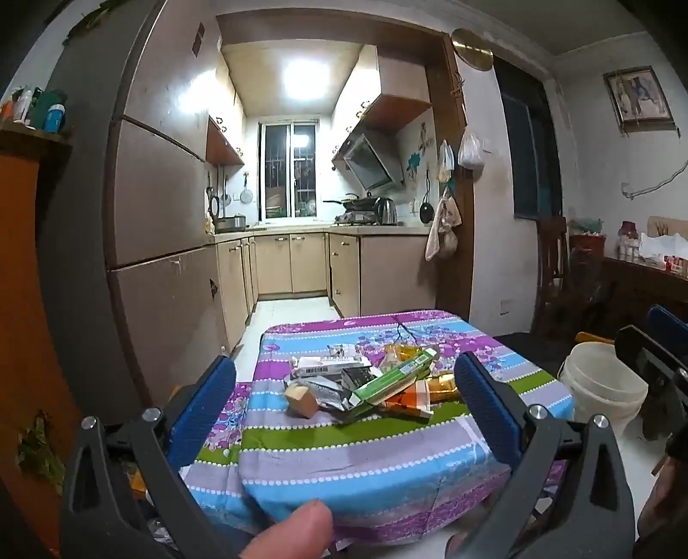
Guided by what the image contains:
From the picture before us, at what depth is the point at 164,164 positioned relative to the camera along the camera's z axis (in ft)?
1.781

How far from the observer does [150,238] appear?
20.42 inches

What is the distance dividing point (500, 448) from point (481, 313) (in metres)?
1.548

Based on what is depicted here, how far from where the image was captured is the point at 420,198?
178.1cm

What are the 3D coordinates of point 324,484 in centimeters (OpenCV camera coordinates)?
(-2.6, 23.6, 24.2)

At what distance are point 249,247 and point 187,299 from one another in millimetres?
1733

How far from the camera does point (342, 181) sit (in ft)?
10.565

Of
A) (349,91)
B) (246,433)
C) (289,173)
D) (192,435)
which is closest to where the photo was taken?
(192,435)

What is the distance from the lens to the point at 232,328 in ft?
5.189

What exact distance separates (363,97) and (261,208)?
2010 mm

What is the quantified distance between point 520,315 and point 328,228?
1815mm

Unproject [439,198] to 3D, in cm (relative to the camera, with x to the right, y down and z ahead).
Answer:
(56.6, -51.9, 147.3)

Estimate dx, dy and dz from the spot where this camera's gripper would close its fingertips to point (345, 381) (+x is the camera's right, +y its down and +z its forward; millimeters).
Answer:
(-2, 113, 249)

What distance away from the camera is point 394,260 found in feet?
5.003

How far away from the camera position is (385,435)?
32.5 cm

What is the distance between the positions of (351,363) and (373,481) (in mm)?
217

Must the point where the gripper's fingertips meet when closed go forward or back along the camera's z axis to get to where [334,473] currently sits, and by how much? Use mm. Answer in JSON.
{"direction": "forward", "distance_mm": 129}

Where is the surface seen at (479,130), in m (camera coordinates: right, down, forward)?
(0.761, -0.878, 1.175)

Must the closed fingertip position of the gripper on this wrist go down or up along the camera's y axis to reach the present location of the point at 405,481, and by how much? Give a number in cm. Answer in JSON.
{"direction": "down", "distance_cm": 20.1}

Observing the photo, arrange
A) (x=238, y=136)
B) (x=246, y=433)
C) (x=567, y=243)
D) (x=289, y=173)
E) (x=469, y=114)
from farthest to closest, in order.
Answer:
(x=289, y=173) → (x=238, y=136) → (x=567, y=243) → (x=469, y=114) → (x=246, y=433)

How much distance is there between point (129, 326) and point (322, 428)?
1.512 feet

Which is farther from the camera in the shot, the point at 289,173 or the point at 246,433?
the point at 289,173

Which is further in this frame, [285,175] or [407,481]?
[285,175]

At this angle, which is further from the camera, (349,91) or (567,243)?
(349,91)

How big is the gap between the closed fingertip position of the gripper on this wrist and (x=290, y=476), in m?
0.245

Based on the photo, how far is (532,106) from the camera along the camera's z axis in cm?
135.7

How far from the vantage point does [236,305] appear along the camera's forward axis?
1749mm
